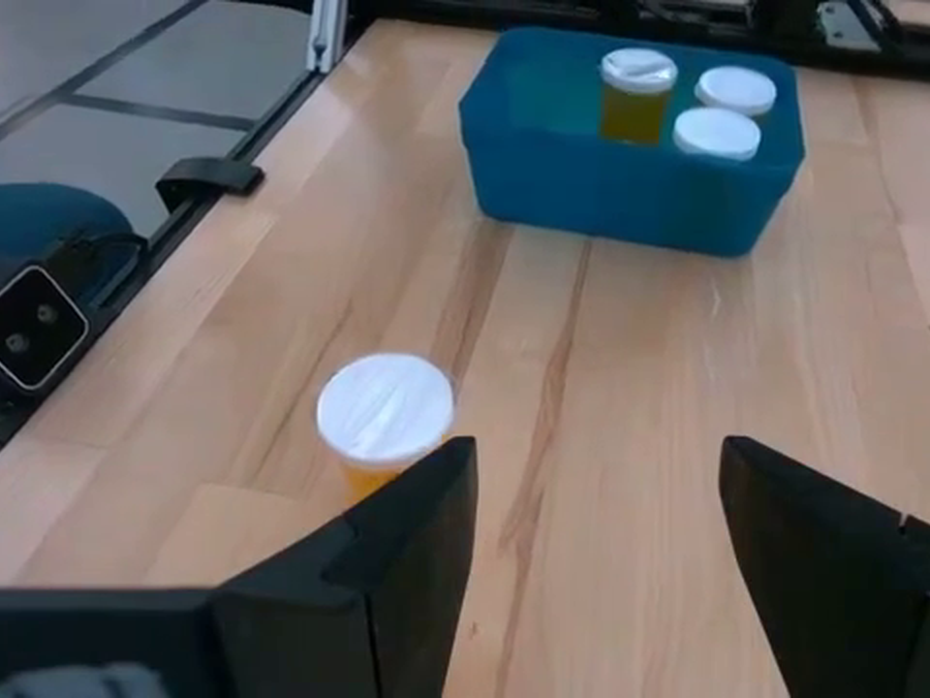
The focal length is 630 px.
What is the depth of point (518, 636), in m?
0.225
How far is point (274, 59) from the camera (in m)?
2.281
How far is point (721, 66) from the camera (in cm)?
37.2
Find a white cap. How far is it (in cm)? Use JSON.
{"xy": [386, 398], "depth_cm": 21.1}
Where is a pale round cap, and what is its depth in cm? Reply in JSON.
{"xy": [640, 70], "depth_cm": 37.0}
